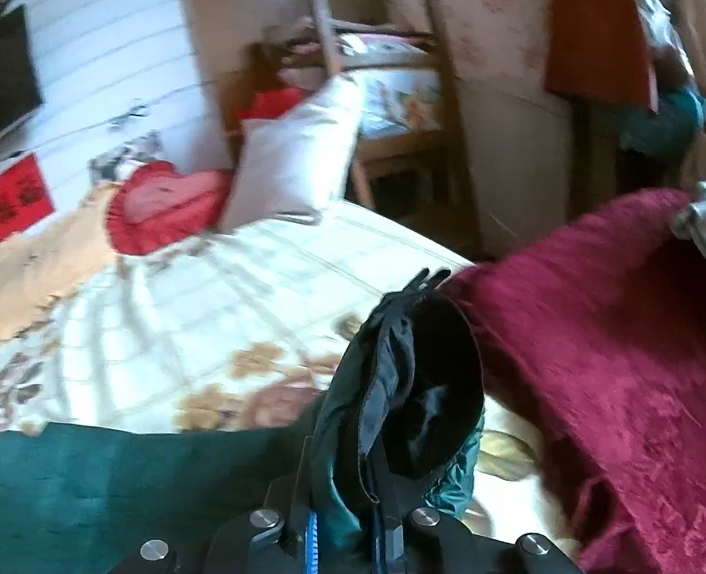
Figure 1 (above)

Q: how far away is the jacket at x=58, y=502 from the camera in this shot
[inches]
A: about 5.9 inches
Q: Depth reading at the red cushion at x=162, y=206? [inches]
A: about 31.1 inches
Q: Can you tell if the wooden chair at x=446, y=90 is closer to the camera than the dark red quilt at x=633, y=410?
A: nope
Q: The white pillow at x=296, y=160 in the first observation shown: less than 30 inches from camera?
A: yep
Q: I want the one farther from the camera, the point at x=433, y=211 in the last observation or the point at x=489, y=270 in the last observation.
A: the point at x=433, y=211 in the last observation
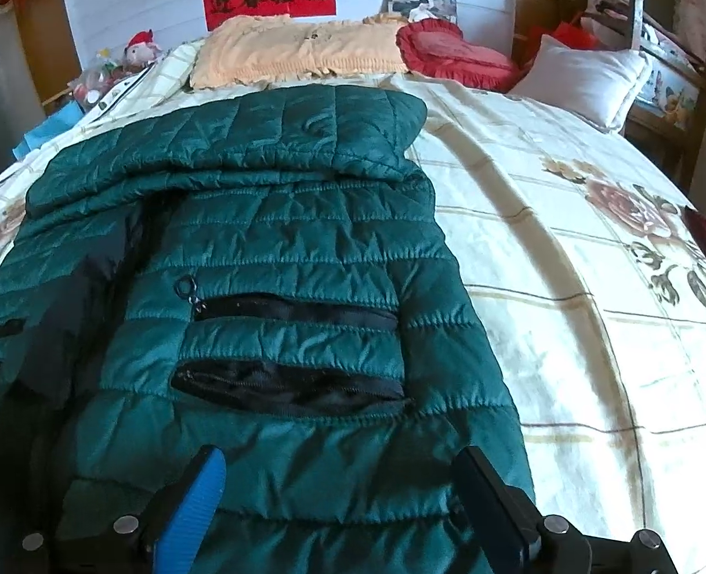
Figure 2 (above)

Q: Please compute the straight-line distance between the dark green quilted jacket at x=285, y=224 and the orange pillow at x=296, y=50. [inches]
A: about 37.5 inches
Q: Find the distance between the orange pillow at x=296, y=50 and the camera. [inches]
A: about 35.2 inches
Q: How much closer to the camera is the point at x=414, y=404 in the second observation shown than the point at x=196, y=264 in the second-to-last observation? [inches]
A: 15.6 inches
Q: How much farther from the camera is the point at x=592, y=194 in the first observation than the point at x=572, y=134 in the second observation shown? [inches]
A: 20.8 inches
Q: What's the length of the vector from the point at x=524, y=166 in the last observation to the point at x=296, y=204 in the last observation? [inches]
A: about 11.1 inches
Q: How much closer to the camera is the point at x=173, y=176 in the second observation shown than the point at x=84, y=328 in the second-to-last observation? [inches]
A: 6.6 inches
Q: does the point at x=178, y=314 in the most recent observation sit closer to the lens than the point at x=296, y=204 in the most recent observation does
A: yep
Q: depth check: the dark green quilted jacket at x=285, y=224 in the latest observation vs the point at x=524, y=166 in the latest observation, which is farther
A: the point at x=524, y=166 in the latest observation
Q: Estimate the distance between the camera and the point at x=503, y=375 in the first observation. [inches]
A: about 10.3 inches
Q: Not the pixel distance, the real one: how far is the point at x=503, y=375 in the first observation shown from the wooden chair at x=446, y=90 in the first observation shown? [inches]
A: about 34.4 inches
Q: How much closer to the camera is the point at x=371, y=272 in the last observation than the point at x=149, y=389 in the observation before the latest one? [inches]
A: 4.3 inches
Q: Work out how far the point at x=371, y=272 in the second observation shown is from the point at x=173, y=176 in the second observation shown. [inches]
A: about 7.7 inches
